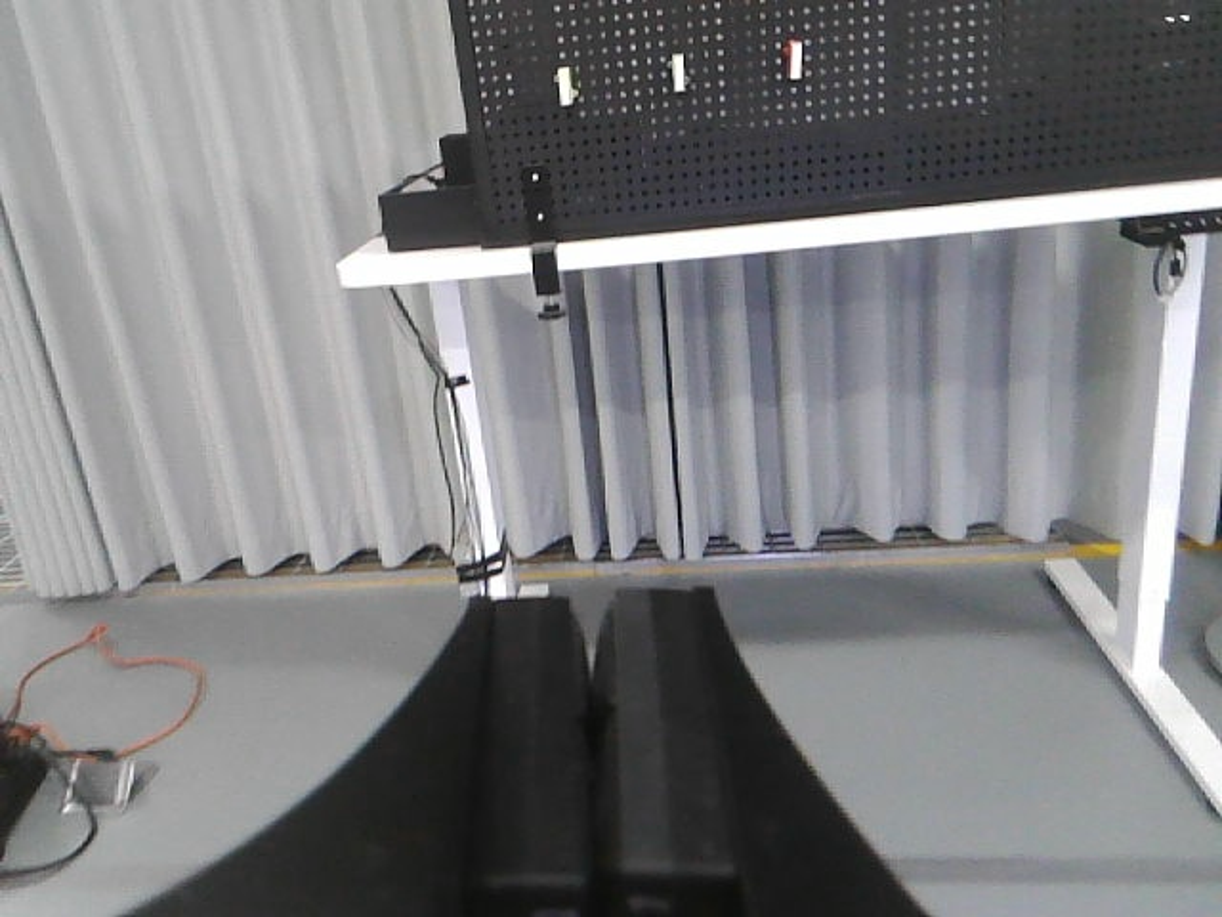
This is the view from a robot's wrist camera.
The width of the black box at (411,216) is 2.7 inches.
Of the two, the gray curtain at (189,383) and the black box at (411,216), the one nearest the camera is the black box.
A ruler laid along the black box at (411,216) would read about 4.5 inches.
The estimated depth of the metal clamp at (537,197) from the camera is 42.9 inches.
